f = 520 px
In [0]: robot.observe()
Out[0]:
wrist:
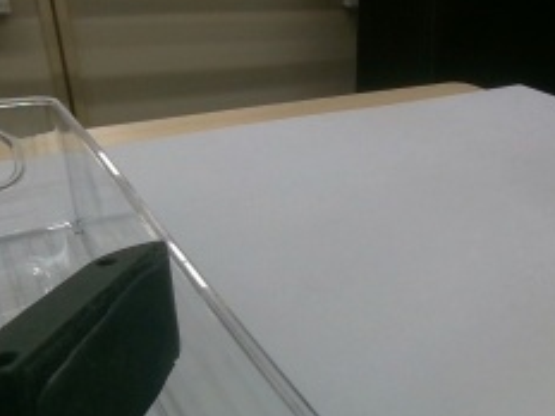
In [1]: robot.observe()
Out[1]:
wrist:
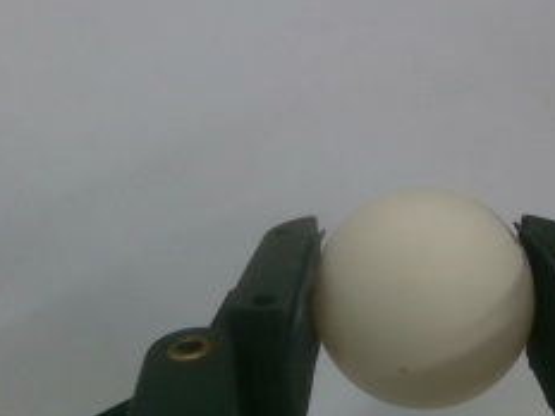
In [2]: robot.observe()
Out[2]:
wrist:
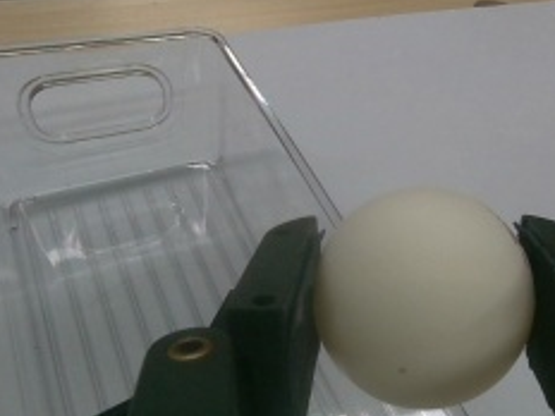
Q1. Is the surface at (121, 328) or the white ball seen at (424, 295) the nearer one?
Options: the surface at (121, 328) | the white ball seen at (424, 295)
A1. the white ball seen at (424, 295)

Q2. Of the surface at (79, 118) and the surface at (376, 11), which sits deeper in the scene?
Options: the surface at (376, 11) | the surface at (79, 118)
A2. the surface at (376, 11)

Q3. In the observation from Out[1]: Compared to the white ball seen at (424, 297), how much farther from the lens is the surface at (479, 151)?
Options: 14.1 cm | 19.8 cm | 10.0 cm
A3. 19.8 cm

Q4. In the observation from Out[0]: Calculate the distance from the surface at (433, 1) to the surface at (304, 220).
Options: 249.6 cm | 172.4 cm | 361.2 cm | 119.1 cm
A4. 119.1 cm

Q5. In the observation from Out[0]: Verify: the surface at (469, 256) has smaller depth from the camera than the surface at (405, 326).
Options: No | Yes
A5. No

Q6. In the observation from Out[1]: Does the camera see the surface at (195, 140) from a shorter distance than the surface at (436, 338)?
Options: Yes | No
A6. No

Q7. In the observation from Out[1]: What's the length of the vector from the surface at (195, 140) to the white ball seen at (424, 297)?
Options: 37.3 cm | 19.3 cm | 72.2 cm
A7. 19.3 cm

